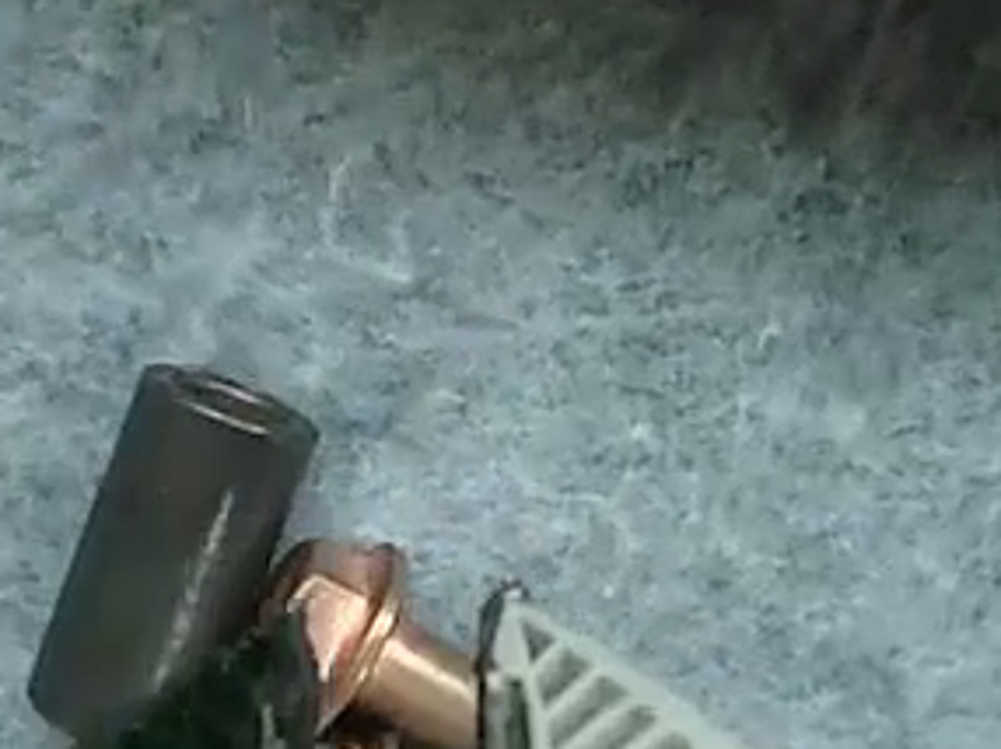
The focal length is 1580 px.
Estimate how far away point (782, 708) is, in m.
0.17
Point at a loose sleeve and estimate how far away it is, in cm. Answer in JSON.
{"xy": [173, 547], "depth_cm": 14.5}
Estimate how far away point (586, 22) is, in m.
0.15
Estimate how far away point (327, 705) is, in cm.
14.9
